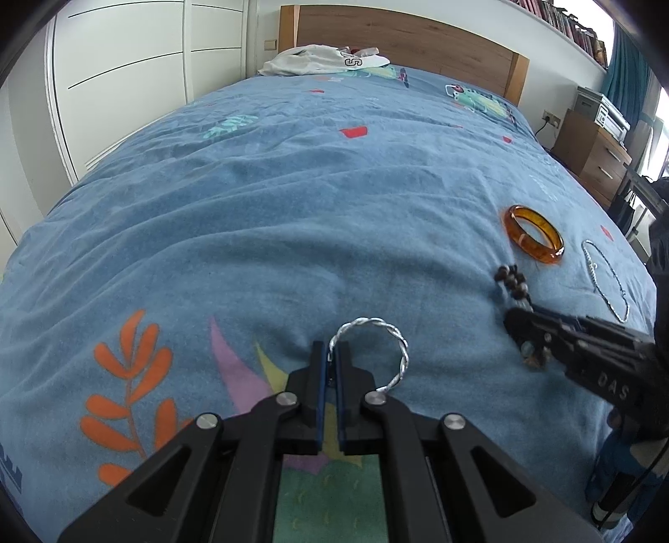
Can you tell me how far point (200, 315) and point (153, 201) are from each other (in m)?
0.14

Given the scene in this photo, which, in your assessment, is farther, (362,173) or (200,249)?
(362,173)

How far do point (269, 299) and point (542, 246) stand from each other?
9.14 inches

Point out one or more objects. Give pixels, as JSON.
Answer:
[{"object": "twisted silver bracelet", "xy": [376, 346]}]

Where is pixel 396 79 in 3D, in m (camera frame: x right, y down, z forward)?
(0.293, -0.901, 0.861)

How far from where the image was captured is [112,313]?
11.4 cm

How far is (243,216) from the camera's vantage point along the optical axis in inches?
6.43

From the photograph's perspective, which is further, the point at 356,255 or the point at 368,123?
the point at 368,123

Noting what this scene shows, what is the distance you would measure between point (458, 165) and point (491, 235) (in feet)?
0.43

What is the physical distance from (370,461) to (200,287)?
12.2cm

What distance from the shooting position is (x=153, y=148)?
0.924ft

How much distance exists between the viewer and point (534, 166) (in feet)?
1.29

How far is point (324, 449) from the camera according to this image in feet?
0.29

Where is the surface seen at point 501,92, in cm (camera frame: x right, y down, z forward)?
(107.1, -118.0, 100.4)

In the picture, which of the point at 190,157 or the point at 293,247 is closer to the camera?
the point at 293,247

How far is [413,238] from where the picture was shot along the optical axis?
6.32 inches

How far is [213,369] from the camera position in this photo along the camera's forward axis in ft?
0.35

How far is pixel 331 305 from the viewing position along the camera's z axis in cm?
12.9
